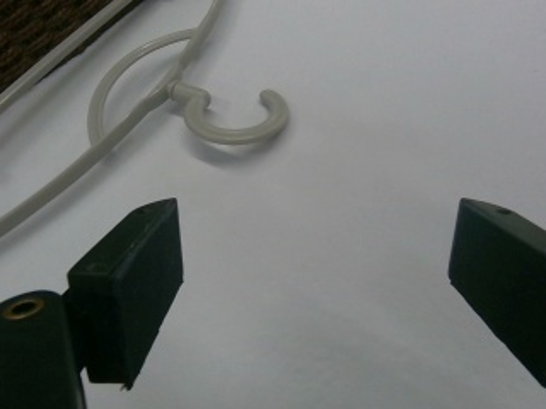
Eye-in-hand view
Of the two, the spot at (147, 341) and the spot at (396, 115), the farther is the spot at (396, 115).
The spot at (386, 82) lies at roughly 0.24 meters from the camera.
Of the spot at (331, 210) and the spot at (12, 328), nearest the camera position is the spot at (12, 328).
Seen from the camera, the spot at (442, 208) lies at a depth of 0.19 meters.
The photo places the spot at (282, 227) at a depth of 0.20 meters.
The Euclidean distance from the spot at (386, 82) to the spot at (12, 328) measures 0.24 meters.
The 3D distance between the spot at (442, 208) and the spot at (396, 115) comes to 0.07 meters.
